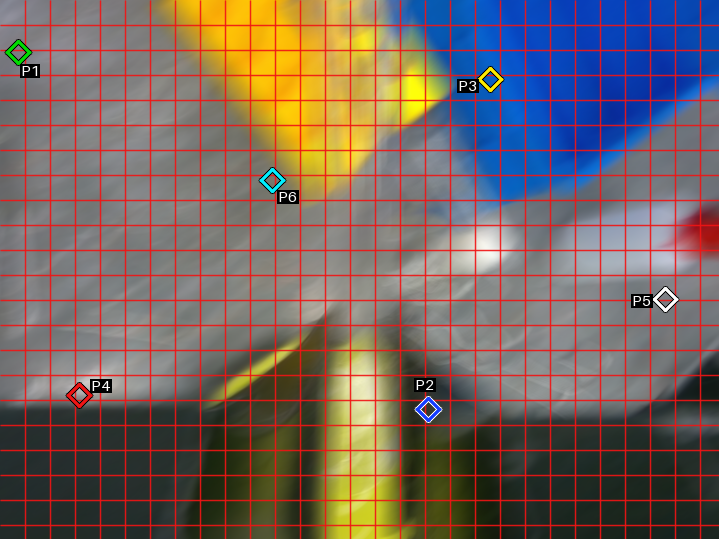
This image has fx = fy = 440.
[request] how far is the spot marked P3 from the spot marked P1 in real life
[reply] 30.4 centimeters.
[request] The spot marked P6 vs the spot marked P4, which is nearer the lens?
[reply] The spot marked P4.
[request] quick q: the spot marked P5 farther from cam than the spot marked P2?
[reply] Yes.
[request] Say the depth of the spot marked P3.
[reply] 31.9 centimeters.
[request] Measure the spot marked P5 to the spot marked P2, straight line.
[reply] 52.8 centimeters.
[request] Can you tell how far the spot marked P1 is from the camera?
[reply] 26.1 centimeters.
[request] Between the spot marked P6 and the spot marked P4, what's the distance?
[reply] 18.4 centimeters.
